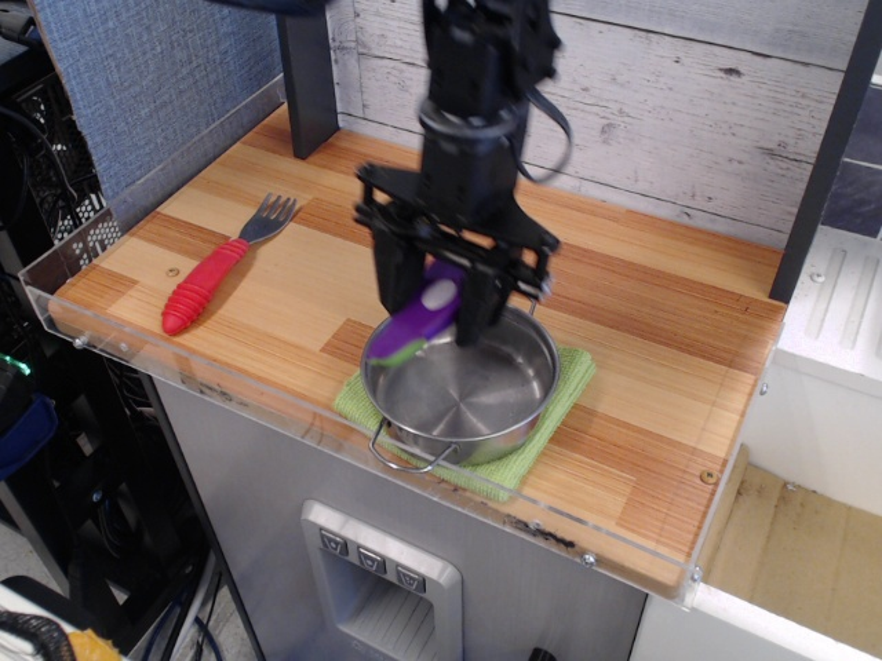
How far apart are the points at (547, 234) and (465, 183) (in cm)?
4.3
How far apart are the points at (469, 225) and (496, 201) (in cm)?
2.4
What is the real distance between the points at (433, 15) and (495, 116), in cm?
4.6
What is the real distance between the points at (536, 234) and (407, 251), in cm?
6.8
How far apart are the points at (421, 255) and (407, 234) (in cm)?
2.5
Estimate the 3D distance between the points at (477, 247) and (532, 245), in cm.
3.5
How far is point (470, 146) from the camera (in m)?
0.339
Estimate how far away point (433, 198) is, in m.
0.364
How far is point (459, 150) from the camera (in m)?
0.343
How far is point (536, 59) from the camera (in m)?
0.327
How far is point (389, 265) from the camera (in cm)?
39.4
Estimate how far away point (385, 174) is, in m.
0.387
